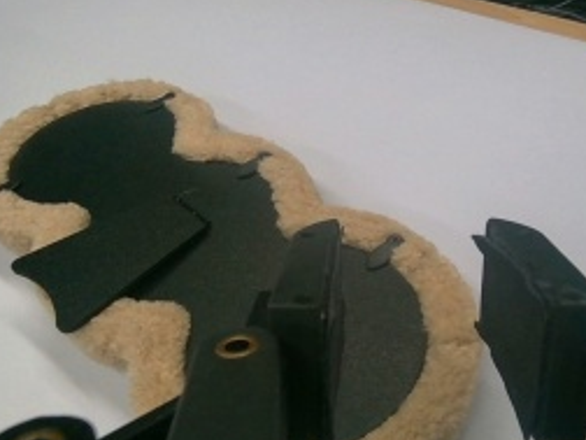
Operator: How far does the camera sit from the surface at x=522, y=133?
Options: 15.9 cm | 112.4 cm | 30.5 cm | 58.5 cm
Robot: 30.5 cm
Operator: What distance separates the surface at x=259, y=29 from the camera?
Options: 23.4 cm | 42.9 cm
Robot: 42.9 cm
Operator: Say the depth of the surface at x=436, y=292.
Options: 13.1 cm | 47.6 cm | 30.9 cm | 20.1 cm
Robot: 20.1 cm
Operator: Depth-wise, which is further back, the surface at x=136, y=40 or the surface at x=170, y=338?
Options: the surface at x=136, y=40 | the surface at x=170, y=338
Robot: the surface at x=136, y=40
Operator: What depth would a depth sensor at the camera report for the surface at x=19, y=96?
Options: 39.3 cm | 19.2 cm | 27.5 cm | 56.2 cm
Robot: 39.3 cm
